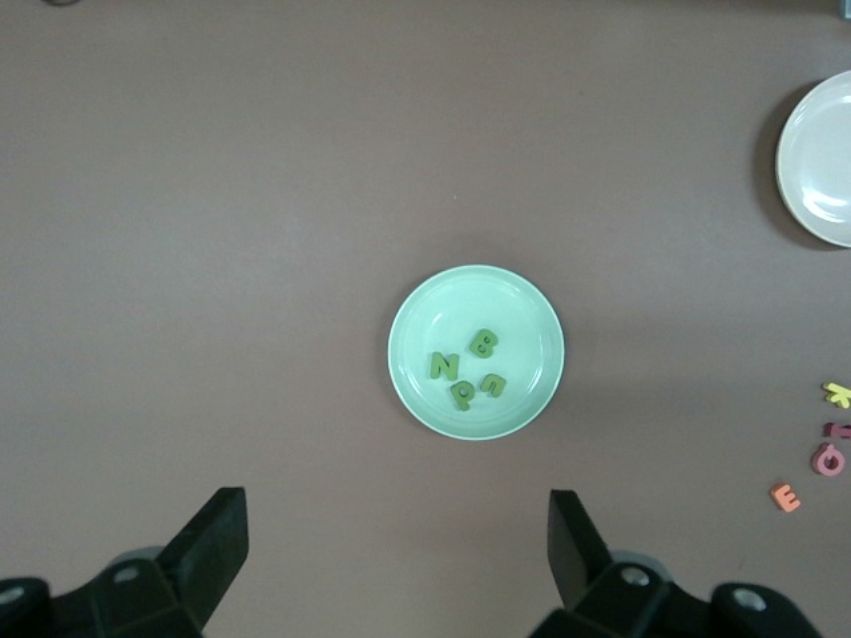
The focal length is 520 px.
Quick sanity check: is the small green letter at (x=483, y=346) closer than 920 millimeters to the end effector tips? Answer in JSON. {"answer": true}
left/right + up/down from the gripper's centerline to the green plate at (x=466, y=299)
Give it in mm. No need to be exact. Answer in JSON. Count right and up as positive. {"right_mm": 52, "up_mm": 53}
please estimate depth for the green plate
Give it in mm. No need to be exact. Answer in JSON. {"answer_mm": 600}
